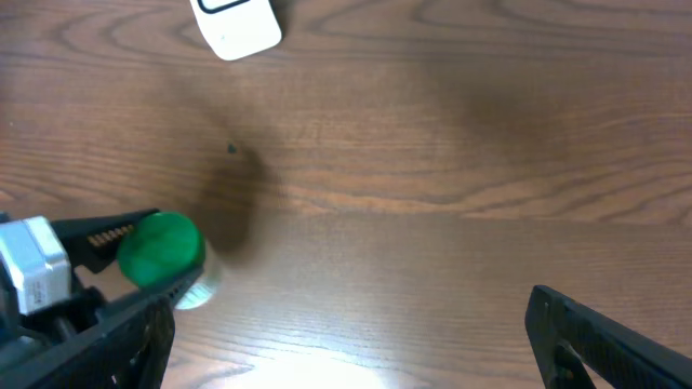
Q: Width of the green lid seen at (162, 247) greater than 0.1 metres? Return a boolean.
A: false
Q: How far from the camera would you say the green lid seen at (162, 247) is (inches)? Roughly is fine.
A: Somewhere near 12 inches.
